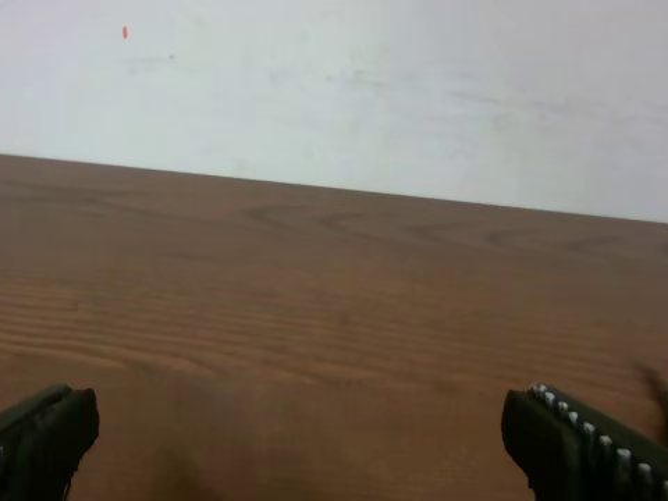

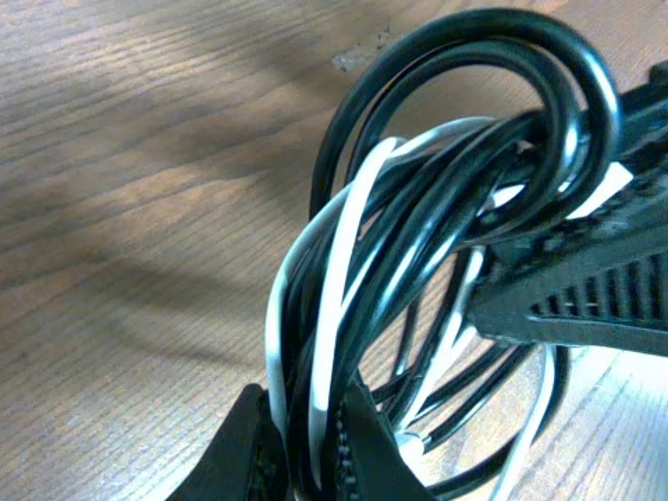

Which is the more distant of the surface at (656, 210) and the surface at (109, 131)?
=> the surface at (109, 131)
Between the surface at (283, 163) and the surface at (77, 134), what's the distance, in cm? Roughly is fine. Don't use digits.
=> twelve centimetres
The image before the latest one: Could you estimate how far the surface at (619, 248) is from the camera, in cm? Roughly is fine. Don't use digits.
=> fifty-nine centimetres
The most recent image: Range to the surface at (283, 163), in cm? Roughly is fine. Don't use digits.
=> twenty-eight centimetres
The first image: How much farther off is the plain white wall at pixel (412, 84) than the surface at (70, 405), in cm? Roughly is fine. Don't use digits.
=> forty-nine centimetres
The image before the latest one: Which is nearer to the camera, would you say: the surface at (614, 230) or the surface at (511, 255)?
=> the surface at (511, 255)
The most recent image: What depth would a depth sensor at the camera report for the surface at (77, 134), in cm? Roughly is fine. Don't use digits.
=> twenty-three centimetres
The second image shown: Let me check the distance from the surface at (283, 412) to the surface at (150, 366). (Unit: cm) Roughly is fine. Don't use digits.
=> fifteen centimetres
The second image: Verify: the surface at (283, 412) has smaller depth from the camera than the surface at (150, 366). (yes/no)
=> yes
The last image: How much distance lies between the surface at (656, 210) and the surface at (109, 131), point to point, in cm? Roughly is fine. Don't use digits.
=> twenty-four centimetres
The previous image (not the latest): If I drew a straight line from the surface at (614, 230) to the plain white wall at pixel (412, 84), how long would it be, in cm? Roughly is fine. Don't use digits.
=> thirty-five centimetres
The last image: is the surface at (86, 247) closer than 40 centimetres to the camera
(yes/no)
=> yes
